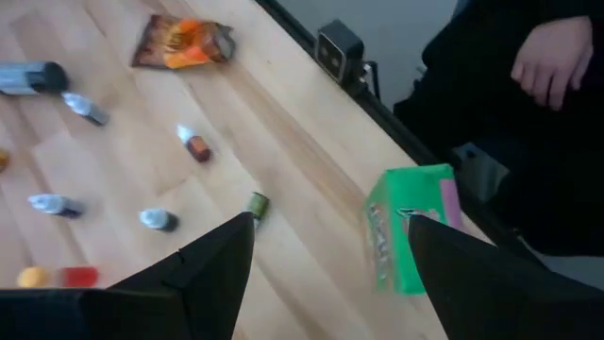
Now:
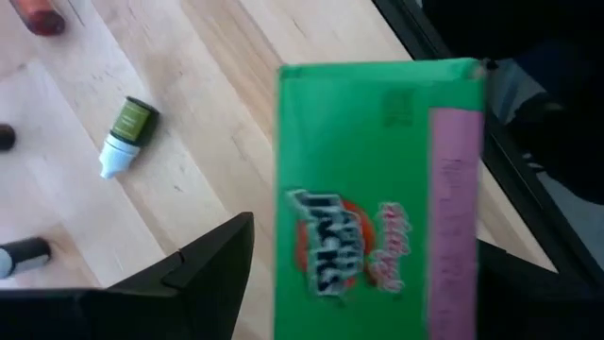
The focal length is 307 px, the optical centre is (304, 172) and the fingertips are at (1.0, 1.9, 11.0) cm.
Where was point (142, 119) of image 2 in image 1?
[262, 203]
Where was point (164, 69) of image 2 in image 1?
[269, 175]
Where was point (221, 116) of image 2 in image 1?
[305, 199]
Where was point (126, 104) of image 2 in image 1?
[254, 195]
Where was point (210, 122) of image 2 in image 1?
[299, 202]
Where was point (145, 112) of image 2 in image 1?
[264, 199]
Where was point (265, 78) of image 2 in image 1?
[329, 176]
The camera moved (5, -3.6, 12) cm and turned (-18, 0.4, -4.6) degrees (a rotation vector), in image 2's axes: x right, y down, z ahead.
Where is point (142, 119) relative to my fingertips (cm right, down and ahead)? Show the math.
Match in image 1: (262, 203)
Lens distortion: small
Without the rotation = (262, 203) rotated by (18, -0.4, 4.6) degrees = (260, 102)
Parallax in x = 260 - 142 = 118 px
Pixels from centre = 260 - 304 = -44 px
Depth = (focal length * move right - pixels from centre * move ahead) / parallax = (307 * 5 - (-44) * 12) / 118 = (1535 - (-528)) / 118 = 2063 / 118 = 17.5 cm
Right of the camera ~ -9.4 cm
Down from the camera ~ -3.1 cm
From the fingertips = (right, down, depth) - fingertips = (-9.4, -3.1, 17.5) - (1.0, 1.9, 11.0) = (-10.4, -5.0, 6.5) cm
Between the fingers? no
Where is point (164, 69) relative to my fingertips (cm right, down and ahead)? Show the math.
Match in image 1: (269, 175)
Lens distortion: small
Without the rotation = (269, 175) rotated by (18, -0.4, 4.6) degrees = (269, 72)
Parallax in x = 269 - 164 = 105 px
Pixels from centre = 269 - 304 = -35 px
Depth = (focal length * move right - pixels from centre * move ahead) / parallax = (307 * 5 - (-35) * 12) / 105 = (1535 - (-420)) / 105 = 1955 / 105 = 18.6 cm
Right of the camera = (x - centre x) * depth / focal length = (164 - 304) * 18.6 / 307 = -8.5 cm
Down from the camera = (y - centre y) * depth / focal length = (69 - 172) * 18.6 / 307 = -6.2 cm
From the fingertips = (right, down, depth) - fingertips = (-8.5, -6.2, 18.6) - (1.0, 1.9, 11.0) = (-9.5, -8.1, 7.6) cm
Between the fingers? no
